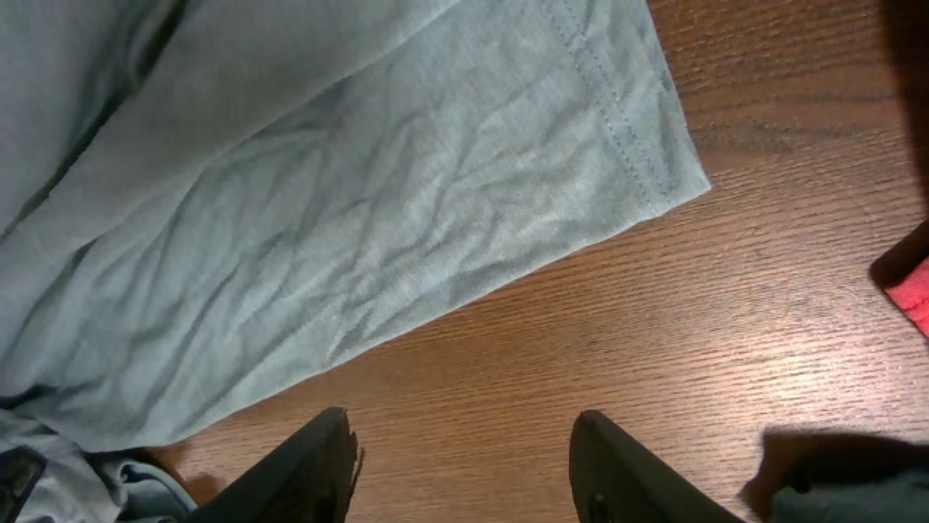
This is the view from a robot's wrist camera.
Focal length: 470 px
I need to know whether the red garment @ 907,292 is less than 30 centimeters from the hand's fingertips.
Yes
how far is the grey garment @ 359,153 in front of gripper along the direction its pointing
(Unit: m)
Approx. 0.104 meters
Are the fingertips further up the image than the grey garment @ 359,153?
No
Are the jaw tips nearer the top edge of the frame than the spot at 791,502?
Yes
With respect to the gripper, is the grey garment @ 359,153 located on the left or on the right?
Left
